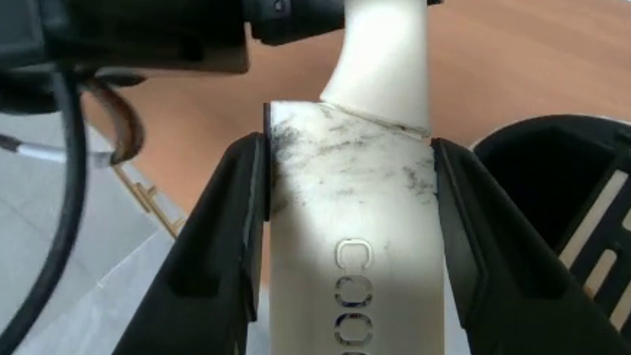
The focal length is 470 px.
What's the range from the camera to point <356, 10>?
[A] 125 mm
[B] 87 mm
A
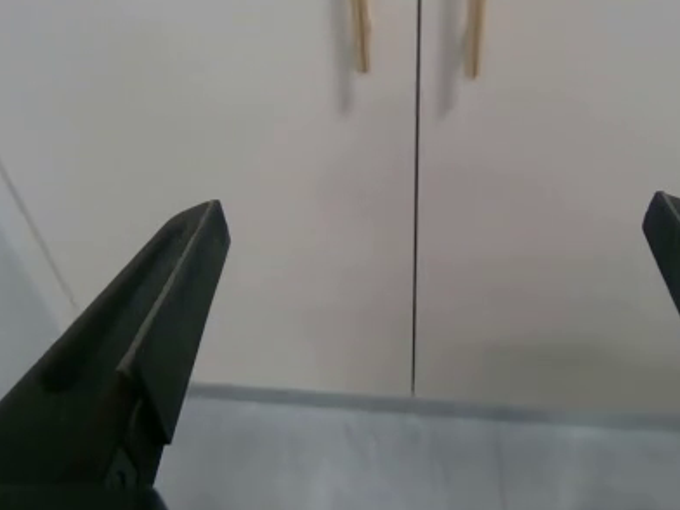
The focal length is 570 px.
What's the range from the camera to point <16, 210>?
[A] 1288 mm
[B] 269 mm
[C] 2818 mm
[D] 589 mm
D
